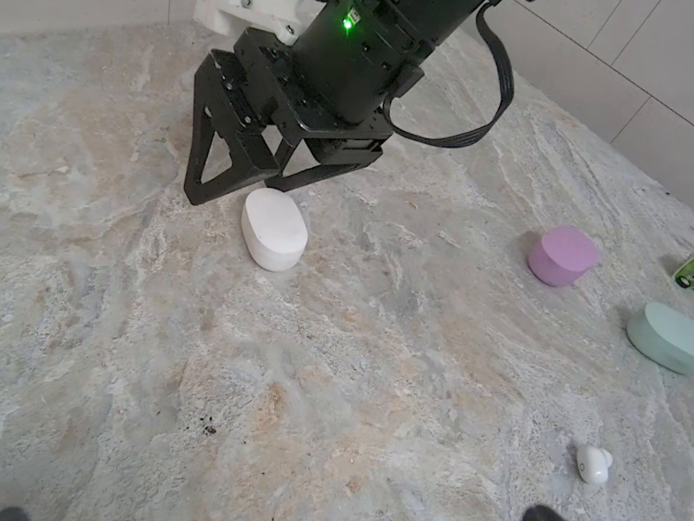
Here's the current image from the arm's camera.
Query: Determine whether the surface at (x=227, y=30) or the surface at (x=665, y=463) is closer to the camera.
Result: The surface at (x=227, y=30) is nearer.
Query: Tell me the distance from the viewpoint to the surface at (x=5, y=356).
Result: Close to 23.8 cm.
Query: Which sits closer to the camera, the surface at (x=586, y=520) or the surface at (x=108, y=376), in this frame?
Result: The surface at (x=108, y=376) is nearer the lens.
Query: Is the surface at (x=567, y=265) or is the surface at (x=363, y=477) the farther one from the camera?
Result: The surface at (x=567, y=265), it's more distant.
